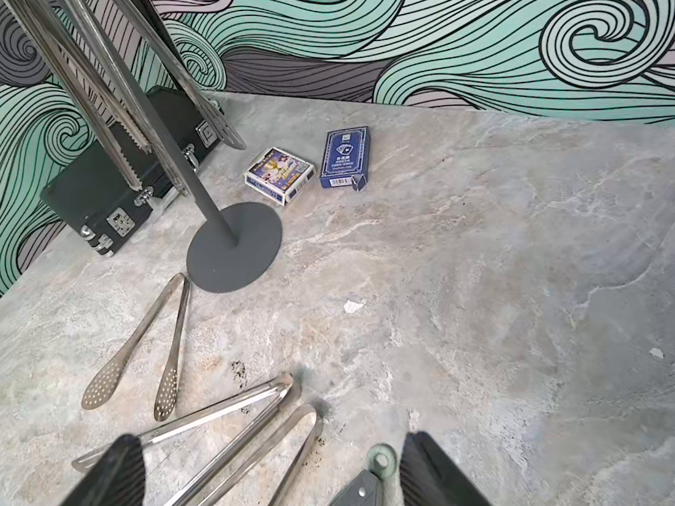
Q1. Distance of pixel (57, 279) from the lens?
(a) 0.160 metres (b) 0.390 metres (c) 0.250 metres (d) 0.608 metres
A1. (d) 0.608 metres

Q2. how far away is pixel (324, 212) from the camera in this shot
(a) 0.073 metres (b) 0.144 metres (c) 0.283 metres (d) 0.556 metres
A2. (d) 0.556 metres

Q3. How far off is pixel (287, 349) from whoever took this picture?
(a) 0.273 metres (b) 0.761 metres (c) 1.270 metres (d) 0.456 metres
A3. (d) 0.456 metres

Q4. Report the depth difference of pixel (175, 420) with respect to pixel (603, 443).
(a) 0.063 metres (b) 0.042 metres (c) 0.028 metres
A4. (a) 0.063 metres

